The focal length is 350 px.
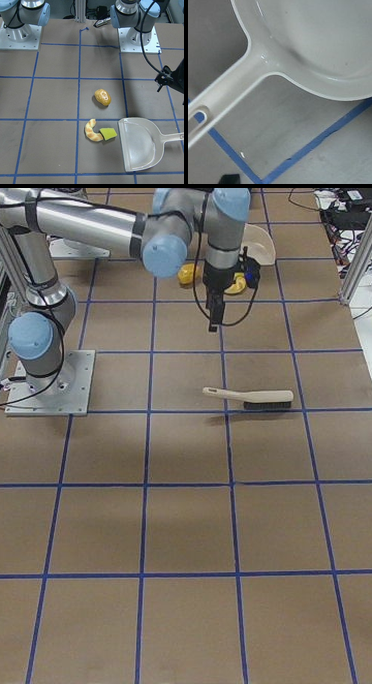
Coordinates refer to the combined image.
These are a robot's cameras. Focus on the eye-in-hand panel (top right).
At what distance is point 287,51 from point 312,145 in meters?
0.122

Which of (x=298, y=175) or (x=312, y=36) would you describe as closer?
(x=312, y=36)

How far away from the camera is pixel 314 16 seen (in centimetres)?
40.9

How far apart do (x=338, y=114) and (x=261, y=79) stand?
10.5cm

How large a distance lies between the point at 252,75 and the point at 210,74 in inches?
2.29

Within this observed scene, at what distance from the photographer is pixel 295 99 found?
16.99 inches

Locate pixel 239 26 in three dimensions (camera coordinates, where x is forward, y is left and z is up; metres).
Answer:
(0.425, 0.046, 0.077)

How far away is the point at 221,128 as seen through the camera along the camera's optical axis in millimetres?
448

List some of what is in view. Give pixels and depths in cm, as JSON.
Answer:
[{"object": "dustpan", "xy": [329, 16], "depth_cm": 40.8}]

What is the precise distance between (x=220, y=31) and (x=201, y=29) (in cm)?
2.2

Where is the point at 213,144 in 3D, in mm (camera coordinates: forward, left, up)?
(453, 83, -67)

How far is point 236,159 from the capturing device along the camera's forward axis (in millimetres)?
453

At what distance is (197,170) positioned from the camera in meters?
0.462

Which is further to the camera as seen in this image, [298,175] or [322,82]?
[298,175]

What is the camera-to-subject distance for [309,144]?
43.9 cm

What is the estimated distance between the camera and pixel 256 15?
41.5 cm

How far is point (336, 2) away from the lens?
1.326 feet
